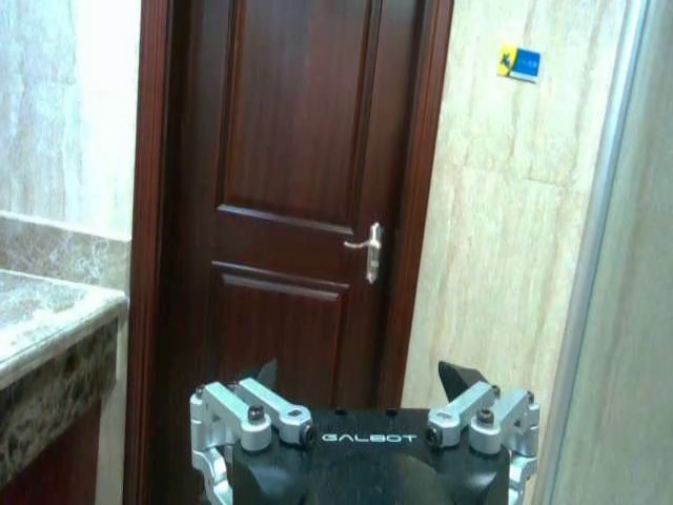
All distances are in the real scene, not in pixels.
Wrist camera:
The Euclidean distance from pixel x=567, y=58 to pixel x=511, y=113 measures 8.1 inches.
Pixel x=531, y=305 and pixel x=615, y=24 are 26.3 inches apart.
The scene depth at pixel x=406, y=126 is 41.2 inches.
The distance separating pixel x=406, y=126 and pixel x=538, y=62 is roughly 16.0 inches.
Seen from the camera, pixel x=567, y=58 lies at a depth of 39.6 inches.
